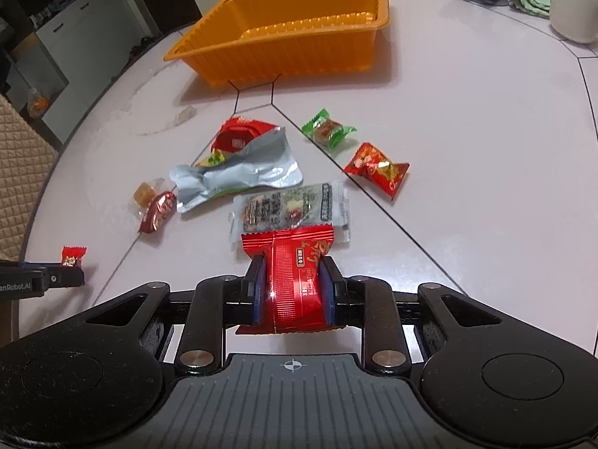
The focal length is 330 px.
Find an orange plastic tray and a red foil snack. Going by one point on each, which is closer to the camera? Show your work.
Orange plastic tray: pixel (340, 3), depth ≈ 44.2 cm
Red foil snack: pixel (369, 164), depth ≈ 23.8 cm
Compare the depths: 23.8 < 44.2
Closer: red foil snack
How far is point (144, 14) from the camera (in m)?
2.709
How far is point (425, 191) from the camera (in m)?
0.235
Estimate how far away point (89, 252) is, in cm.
29.9
